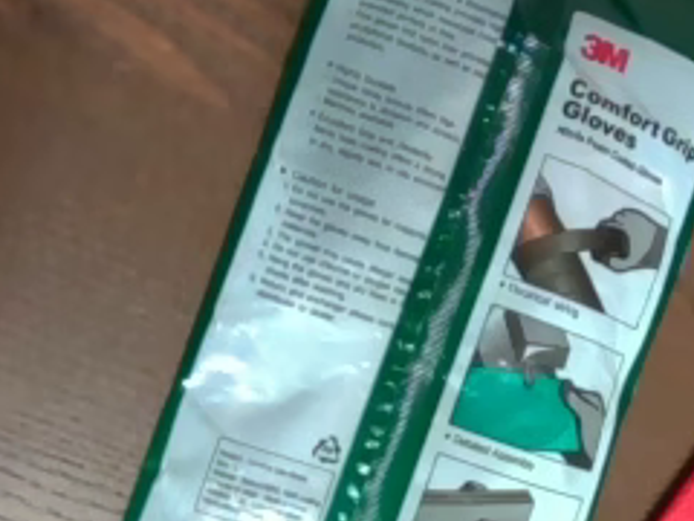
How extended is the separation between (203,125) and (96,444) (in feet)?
0.318

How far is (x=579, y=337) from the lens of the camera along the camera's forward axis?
0.280 m

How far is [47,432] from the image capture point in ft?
0.926

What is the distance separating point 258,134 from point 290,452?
9.4 centimetres

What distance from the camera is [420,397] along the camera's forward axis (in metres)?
0.277

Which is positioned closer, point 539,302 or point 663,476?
point 539,302

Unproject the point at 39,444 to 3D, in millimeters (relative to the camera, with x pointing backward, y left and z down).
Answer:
(-282, 86, 53)

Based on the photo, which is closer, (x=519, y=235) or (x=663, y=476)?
(x=519, y=235)

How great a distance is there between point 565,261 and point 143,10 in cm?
14.1

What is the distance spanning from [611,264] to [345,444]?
9.7 centimetres

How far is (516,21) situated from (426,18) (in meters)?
0.027

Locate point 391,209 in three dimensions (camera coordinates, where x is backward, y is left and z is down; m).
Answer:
(-0.280, -0.014, -0.014)

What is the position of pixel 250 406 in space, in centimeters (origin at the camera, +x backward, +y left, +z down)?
(-27.6, 2.7, 4.2)

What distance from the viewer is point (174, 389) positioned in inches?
10.92

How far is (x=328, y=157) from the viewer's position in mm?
281

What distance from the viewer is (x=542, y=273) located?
0.918 ft

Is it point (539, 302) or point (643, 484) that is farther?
point (643, 484)

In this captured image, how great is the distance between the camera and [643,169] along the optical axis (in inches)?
11.29

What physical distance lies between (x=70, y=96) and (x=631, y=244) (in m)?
0.169

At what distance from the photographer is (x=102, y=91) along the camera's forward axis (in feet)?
0.940

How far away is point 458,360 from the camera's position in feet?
0.911
